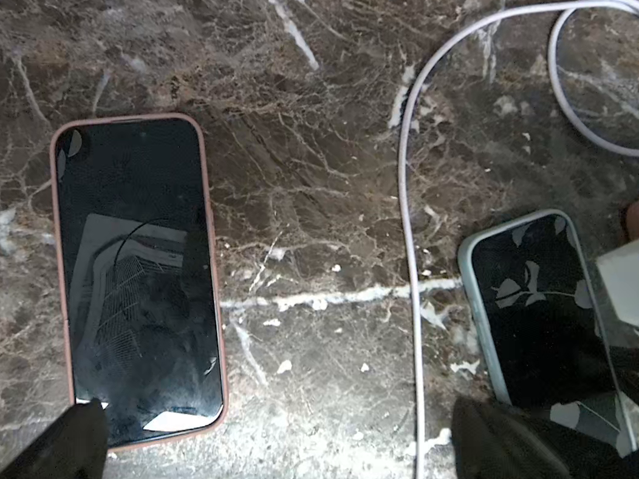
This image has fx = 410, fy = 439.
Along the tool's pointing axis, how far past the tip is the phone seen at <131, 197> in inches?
4.6 in
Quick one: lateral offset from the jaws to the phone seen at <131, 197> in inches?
left: 2.8 in
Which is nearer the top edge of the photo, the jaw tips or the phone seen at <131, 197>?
the phone seen at <131, 197>
